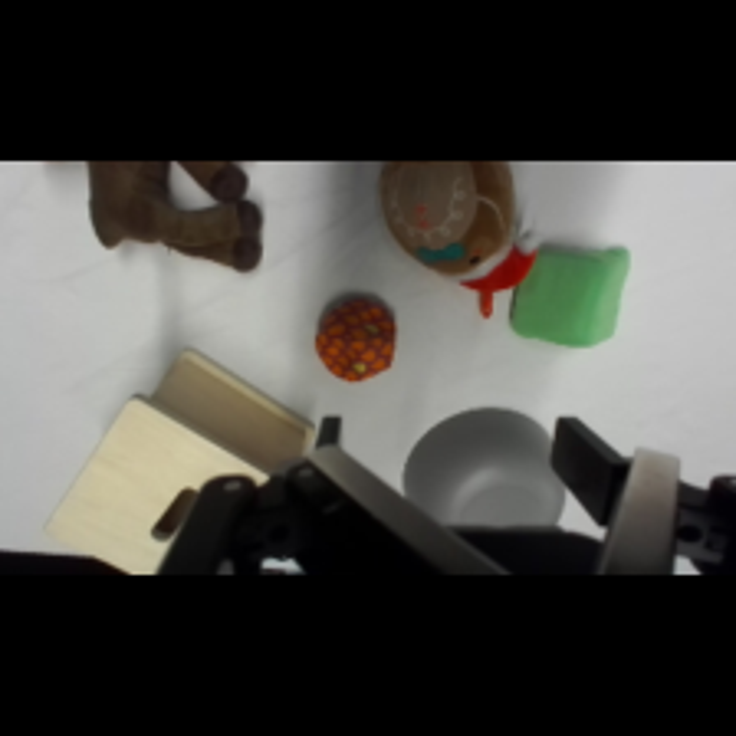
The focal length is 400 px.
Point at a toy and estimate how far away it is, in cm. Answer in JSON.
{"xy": [356, 340], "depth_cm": 32.8}
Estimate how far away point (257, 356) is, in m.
0.38
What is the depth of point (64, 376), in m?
0.38
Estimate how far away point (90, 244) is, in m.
0.34
